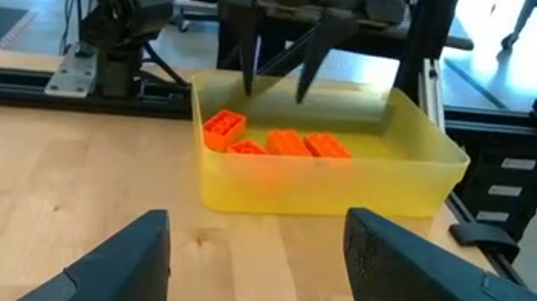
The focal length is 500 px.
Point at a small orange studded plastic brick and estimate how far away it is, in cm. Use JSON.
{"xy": [315, 139], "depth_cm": 56.5}
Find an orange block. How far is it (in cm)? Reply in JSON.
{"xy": [224, 127], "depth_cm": 54.9}
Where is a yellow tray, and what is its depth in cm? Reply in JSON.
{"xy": [397, 179], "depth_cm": 45.0}
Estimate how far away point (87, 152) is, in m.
0.521
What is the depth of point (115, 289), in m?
0.070
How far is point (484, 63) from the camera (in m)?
3.471
